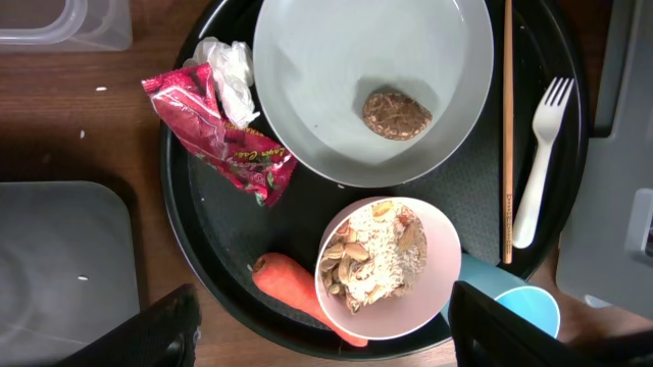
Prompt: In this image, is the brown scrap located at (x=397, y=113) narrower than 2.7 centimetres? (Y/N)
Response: N

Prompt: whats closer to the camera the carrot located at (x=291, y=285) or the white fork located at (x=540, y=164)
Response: the carrot

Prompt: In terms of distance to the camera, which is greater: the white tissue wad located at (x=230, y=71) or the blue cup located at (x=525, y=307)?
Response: the blue cup

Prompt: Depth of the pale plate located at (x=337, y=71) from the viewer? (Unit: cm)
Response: 25.8 centimetres

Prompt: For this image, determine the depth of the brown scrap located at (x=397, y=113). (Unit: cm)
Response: 24.9 centimetres

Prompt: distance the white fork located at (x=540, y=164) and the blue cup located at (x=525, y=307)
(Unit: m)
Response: 0.129 metres

